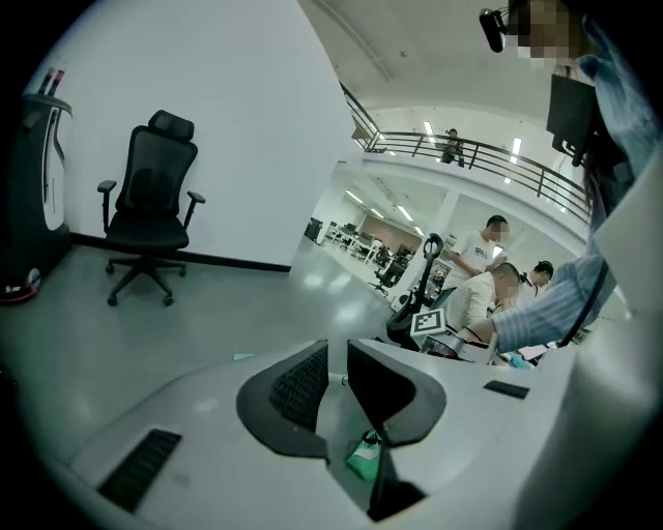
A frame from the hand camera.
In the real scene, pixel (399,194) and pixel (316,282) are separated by 3.80m, point to point.
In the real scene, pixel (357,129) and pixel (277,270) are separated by 3.88m, point to point.
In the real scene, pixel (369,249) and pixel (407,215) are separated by 1.90m, point to point.
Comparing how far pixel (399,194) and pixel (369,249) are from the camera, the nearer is pixel (399,194).
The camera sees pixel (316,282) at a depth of 2.36m.
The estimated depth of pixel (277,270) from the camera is 1.97m.
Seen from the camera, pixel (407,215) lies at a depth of 5.12m.
